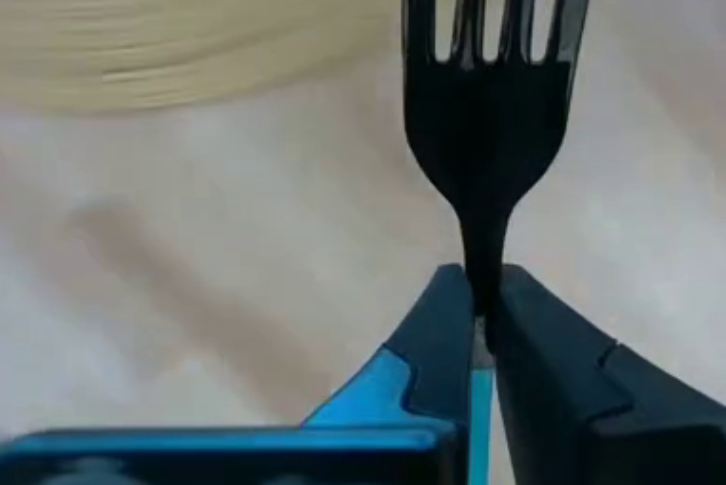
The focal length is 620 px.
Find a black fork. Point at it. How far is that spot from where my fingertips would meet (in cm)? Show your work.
Where the fingertips would meet: pixel (493, 301), depth ≈ 10.9 cm
Black fork: pixel (485, 105), depth ≈ 9.6 cm
Forward = object depth − fingertip depth = 9.6 − 10.9 = -1.3 cm
Right of the fingertips ≈ -0.2 cm
Down from the fingertips ≈ -3.2 cm
Distance = √(forward² + right² + down²) = √((-1.3)² + (-0.2)² + (-3.2)²) = 3.5 cm
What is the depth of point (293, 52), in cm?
13.7
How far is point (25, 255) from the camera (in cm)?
17.7
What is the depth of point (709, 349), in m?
0.146
